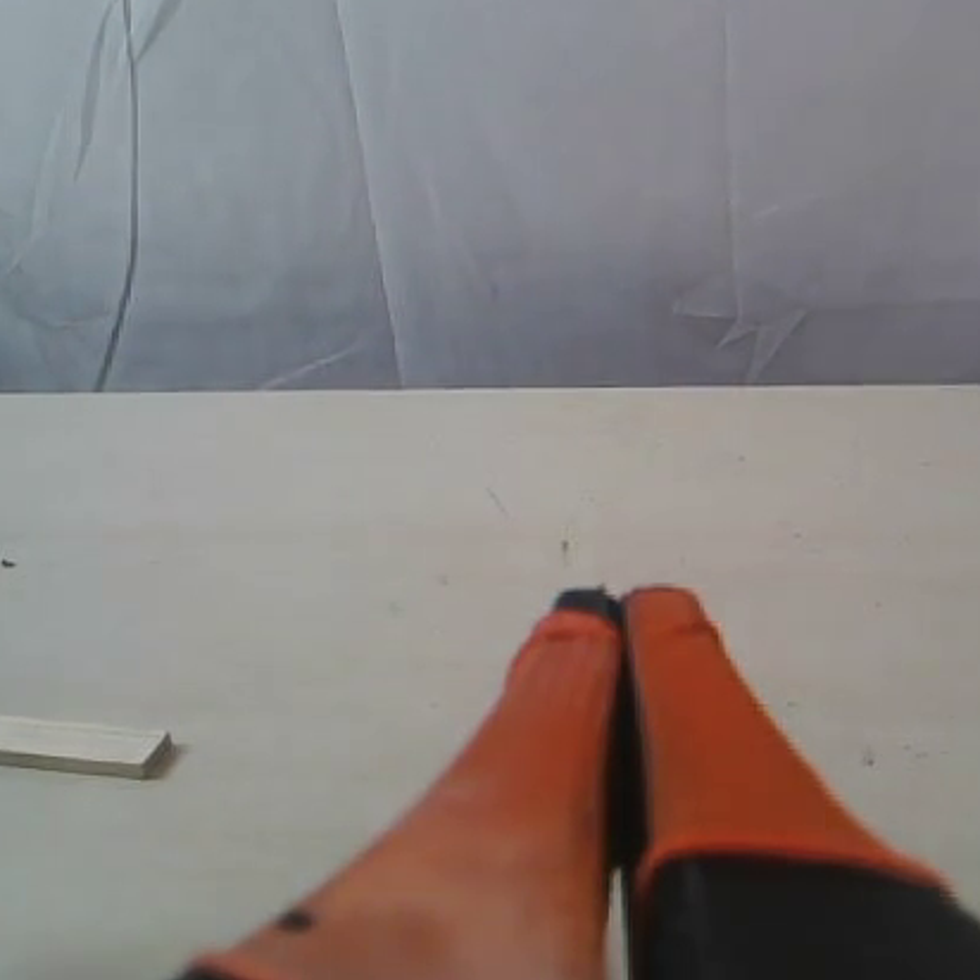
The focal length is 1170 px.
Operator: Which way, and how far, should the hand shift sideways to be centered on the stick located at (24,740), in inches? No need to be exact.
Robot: left: 9
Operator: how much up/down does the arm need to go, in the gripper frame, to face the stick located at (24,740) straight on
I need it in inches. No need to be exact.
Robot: down: 9
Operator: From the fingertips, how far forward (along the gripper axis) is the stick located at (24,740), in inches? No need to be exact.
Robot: 11
